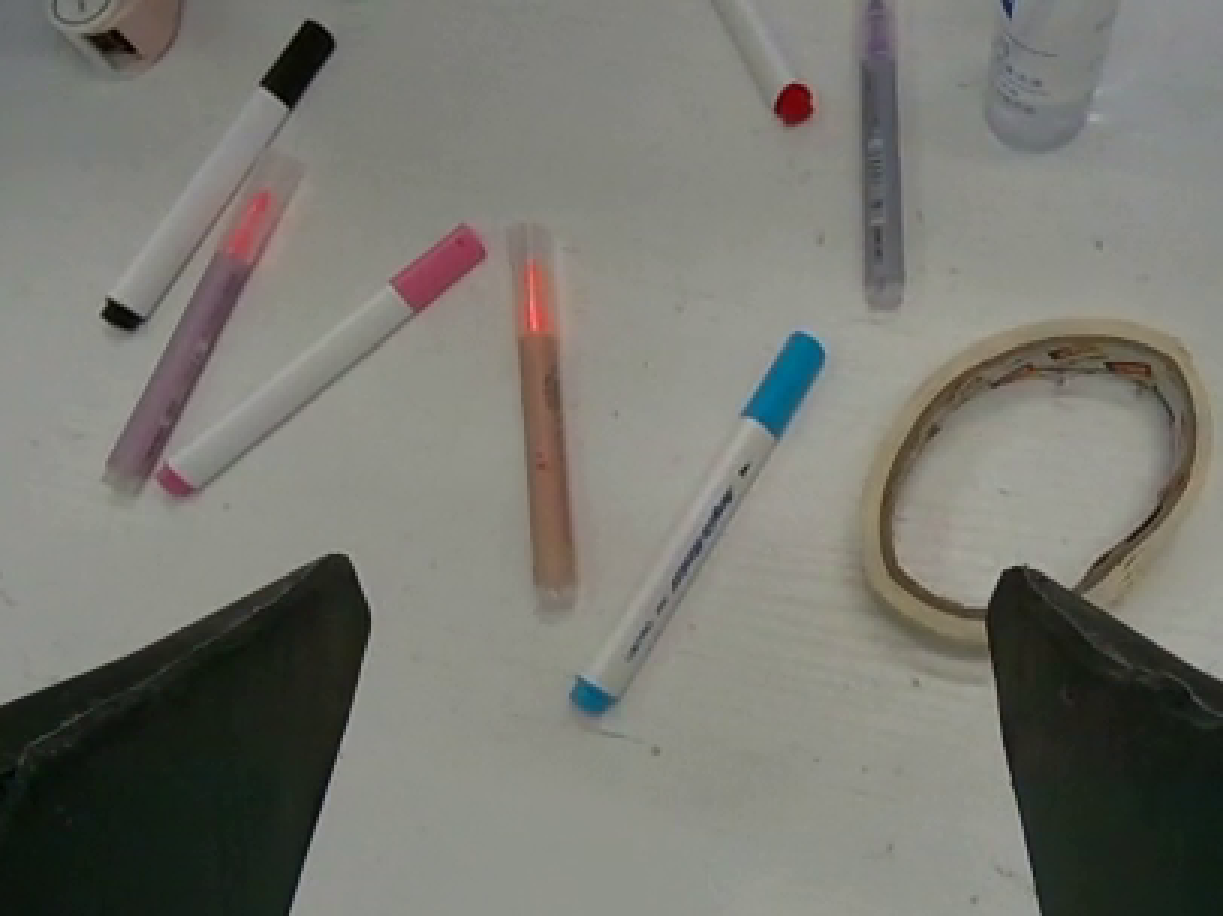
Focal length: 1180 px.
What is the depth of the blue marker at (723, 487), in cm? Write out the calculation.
Physical size ≈ 12.2 cm
Endpoints: (585, 712), (815, 340)
Size in pixels = √((815 - 585)² + (712 - 340)²) = 437 px
Distance = focal length · physical size / size in pixels = 1180 · 12.2 / 437 = 32.9 cm
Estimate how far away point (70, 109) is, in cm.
41.4
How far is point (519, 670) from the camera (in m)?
0.33
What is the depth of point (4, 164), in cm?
41.1
